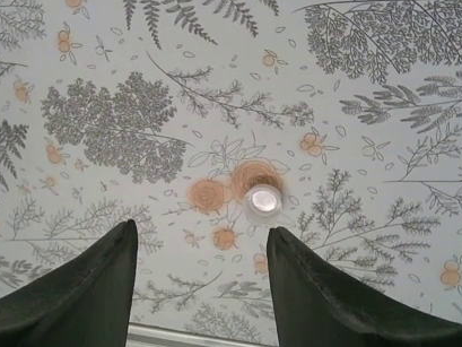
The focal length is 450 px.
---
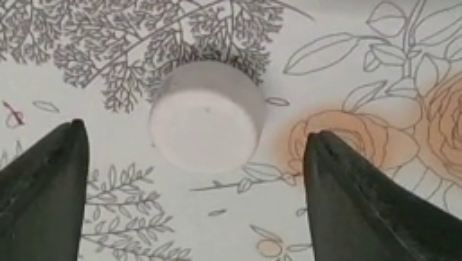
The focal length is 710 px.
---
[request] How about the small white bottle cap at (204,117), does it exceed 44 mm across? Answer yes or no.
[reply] No.
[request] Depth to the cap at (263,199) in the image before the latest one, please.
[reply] 342 mm.
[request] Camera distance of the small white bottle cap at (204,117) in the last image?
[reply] 184 mm.
